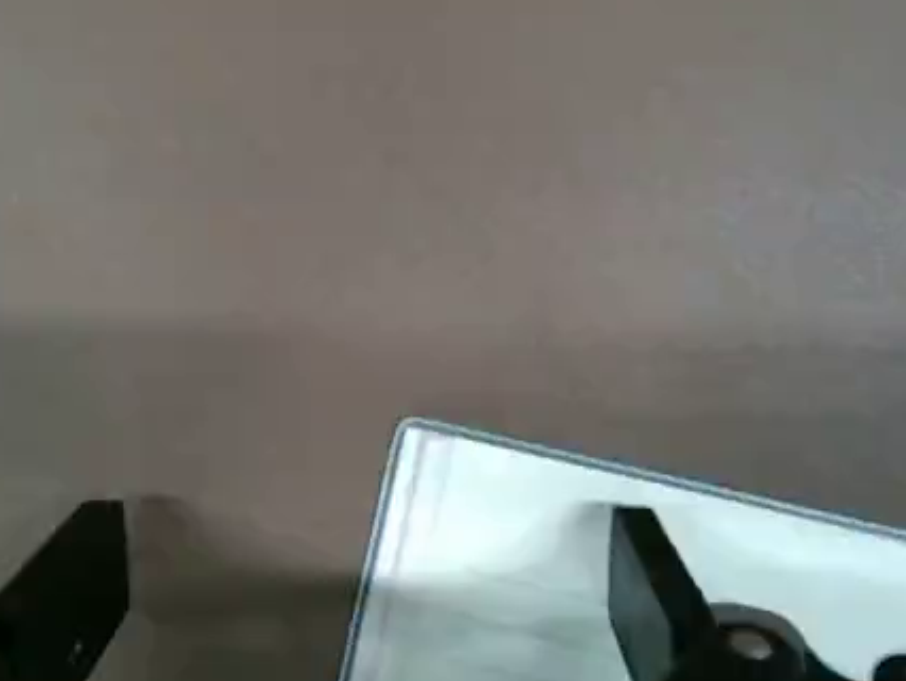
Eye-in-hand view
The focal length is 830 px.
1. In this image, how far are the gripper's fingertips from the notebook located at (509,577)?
28 mm
